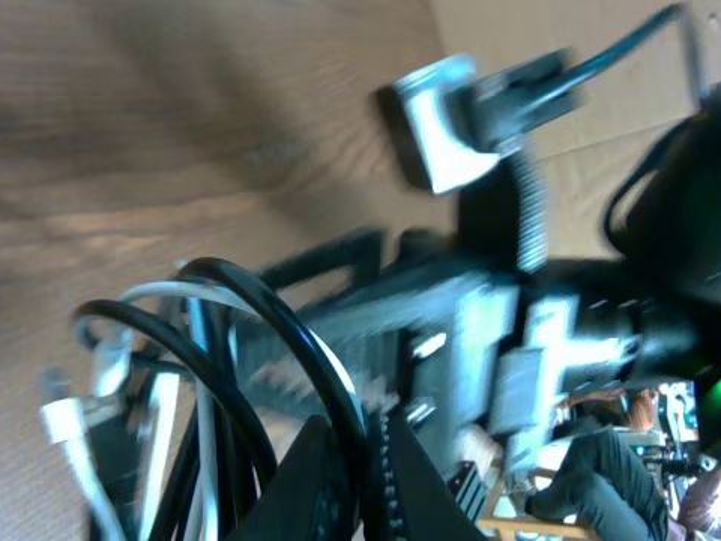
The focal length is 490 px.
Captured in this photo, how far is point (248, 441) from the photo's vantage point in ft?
0.383

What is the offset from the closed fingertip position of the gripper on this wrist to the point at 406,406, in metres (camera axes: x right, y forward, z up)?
(0.015, 0.052, -0.007)

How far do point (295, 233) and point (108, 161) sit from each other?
0.175 metres

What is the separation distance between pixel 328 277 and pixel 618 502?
195.8cm

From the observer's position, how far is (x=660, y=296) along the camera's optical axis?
0.181 metres

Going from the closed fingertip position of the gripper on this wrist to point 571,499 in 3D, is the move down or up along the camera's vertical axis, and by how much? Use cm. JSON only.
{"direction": "down", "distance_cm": 80.0}

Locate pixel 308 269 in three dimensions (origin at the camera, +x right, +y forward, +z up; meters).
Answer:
(-0.021, 0.193, 0.000)

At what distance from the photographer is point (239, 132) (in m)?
0.418

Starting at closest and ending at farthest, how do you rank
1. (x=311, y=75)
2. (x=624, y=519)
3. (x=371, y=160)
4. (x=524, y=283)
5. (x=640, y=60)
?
(x=524, y=283) → (x=311, y=75) → (x=371, y=160) → (x=640, y=60) → (x=624, y=519)

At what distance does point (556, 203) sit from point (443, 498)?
0.841 meters

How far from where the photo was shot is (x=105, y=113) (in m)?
0.323

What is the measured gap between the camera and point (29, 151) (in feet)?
0.921

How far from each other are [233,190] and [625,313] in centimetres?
31.1

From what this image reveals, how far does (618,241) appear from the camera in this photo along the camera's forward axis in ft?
0.619

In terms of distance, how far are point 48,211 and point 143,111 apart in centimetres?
10.4

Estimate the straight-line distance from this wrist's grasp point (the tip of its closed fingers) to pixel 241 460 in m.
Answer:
0.040

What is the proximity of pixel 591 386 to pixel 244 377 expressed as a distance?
0.421 feet

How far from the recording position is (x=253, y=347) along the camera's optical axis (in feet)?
0.458

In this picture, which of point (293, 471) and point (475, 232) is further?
point (475, 232)

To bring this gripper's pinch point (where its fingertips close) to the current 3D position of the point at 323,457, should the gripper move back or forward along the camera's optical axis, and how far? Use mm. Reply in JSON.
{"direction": "back", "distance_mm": 19}

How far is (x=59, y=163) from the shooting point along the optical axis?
29.3 centimetres

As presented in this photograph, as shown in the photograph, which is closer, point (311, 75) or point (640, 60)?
point (311, 75)

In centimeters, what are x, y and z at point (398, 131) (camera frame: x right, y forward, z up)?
(1.3, 16.7, 4.8)

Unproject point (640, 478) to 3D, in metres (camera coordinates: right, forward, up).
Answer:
(1.032, 1.783, -0.768)

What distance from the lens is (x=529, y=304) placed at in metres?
0.143

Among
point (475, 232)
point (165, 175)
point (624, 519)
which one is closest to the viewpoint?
point (475, 232)

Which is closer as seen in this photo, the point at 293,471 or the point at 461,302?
the point at 293,471
